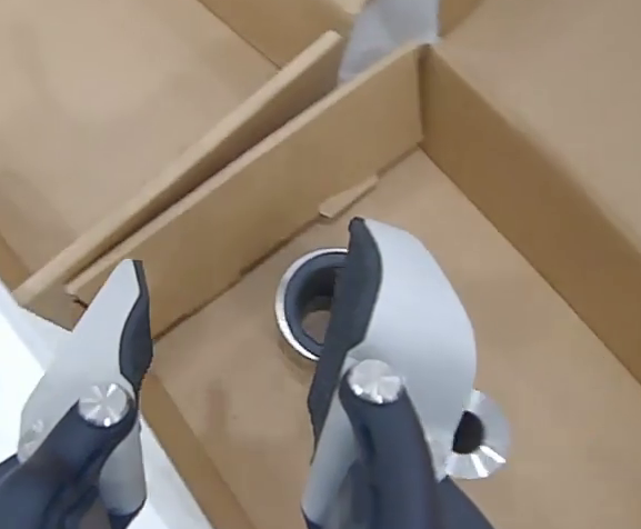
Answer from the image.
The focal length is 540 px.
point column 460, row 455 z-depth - 231 millimetres.
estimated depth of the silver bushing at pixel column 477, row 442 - 234 millimetres.
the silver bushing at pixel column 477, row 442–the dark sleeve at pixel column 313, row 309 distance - 88 millimetres.
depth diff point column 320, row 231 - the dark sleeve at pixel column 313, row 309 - 52 millimetres.
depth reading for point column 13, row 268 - 262 millimetres.
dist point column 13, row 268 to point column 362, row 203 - 195 millimetres.
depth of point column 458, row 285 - 296 millimetres.
